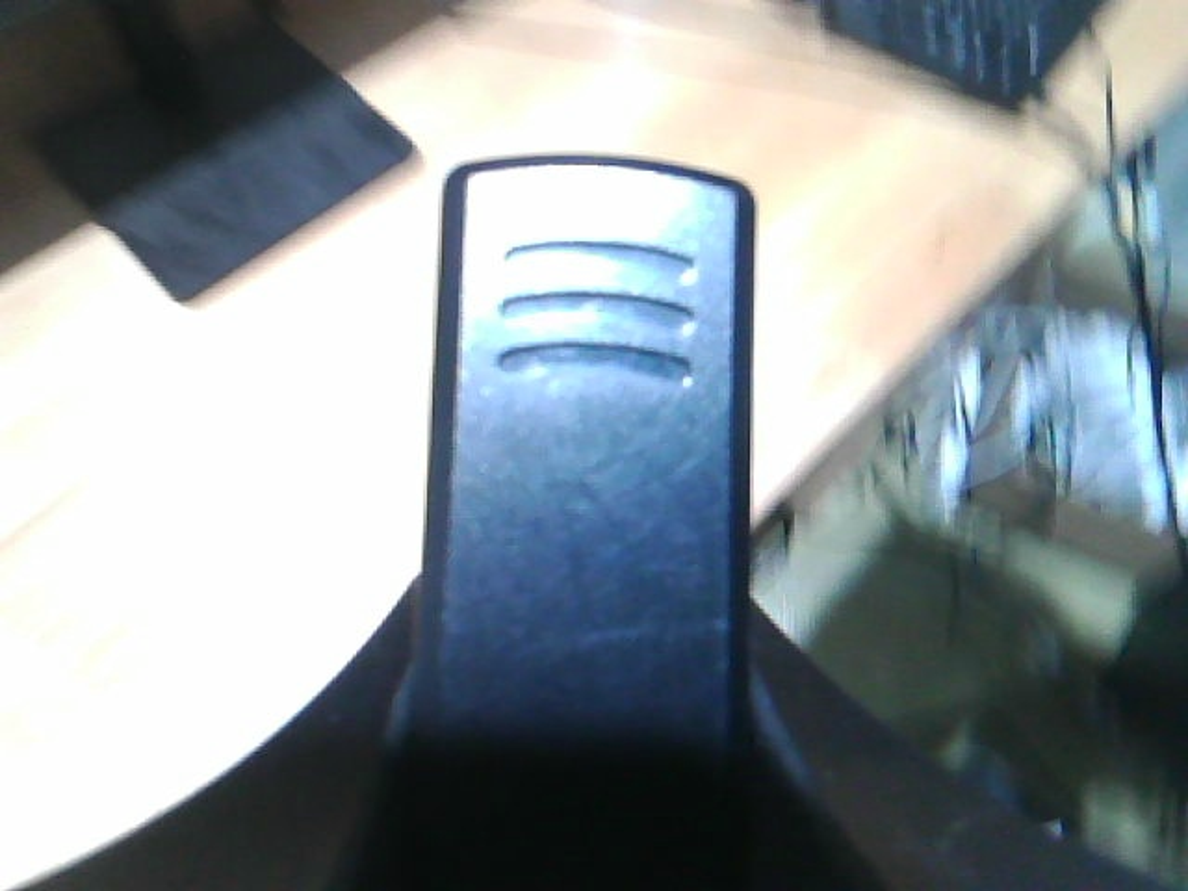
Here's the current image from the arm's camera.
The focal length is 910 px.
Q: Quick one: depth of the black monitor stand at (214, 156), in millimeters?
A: I'd estimate 549 millimeters.
